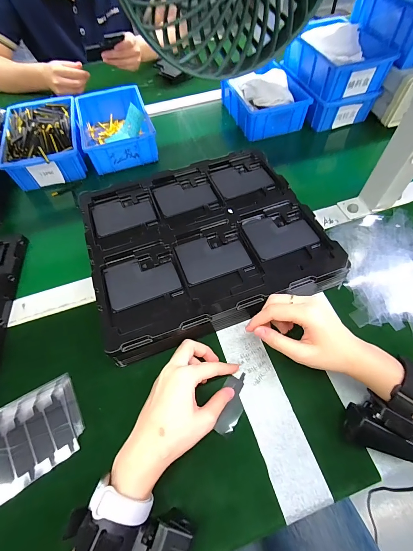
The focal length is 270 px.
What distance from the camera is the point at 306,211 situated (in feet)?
1.317

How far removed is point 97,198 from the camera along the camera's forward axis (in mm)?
443

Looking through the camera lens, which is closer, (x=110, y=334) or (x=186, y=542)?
(x=186, y=542)

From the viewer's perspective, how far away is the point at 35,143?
19.40 inches

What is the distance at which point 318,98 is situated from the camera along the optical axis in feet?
1.799

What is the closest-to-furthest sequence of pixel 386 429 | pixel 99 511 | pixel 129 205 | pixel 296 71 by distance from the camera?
1. pixel 99 511
2. pixel 386 429
3. pixel 129 205
4. pixel 296 71

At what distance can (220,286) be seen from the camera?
0.345 metres

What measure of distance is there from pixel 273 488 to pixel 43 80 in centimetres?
92.4

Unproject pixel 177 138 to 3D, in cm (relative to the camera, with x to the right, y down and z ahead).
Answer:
(-6.3, -30.1, 59.6)

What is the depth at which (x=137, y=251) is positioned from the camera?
1.257 feet

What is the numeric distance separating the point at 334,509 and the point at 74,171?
691 mm

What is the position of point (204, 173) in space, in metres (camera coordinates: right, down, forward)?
(-0.004, -0.175, 0.464)

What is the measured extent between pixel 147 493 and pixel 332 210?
1.514ft

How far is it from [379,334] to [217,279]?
222mm

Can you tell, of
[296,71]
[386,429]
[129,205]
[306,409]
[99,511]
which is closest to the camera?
[99,511]

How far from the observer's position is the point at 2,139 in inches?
20.16

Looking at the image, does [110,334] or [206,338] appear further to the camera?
[206,338]

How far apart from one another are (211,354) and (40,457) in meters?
0.210

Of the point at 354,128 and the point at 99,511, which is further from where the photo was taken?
the point at 354,128

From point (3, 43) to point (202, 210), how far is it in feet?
2.726

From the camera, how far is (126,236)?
0.399 meters

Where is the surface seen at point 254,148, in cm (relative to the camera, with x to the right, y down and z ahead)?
(10.7, -28.4, 60.6)

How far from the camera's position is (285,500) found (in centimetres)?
26.8
